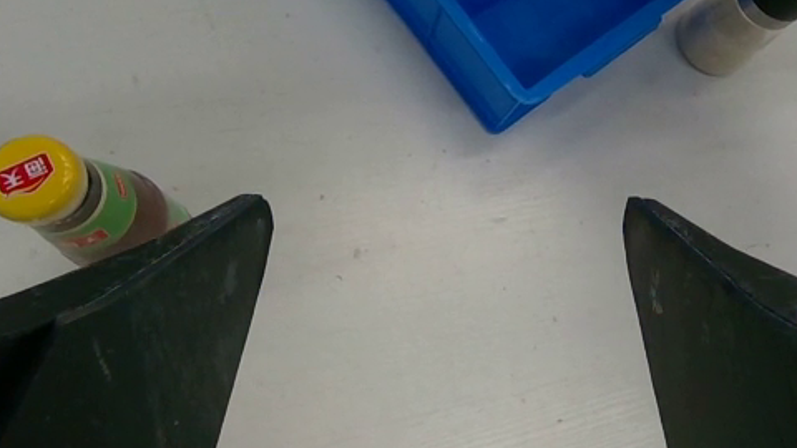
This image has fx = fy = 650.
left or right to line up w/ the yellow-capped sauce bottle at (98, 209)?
Left.
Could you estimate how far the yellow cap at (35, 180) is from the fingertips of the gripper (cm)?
17.8cm.
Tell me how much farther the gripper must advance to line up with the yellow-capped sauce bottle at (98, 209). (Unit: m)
0.065m.
